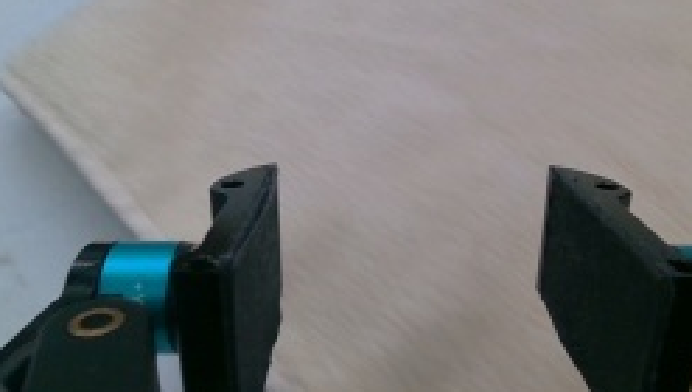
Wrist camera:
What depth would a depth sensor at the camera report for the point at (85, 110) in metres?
0.215
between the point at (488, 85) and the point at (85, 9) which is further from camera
point at (85, 9)
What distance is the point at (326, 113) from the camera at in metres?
0.213
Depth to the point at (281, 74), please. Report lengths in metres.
0.225
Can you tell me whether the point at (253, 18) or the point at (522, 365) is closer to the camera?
point at (522, 365)
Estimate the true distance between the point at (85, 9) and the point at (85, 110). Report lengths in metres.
0.059
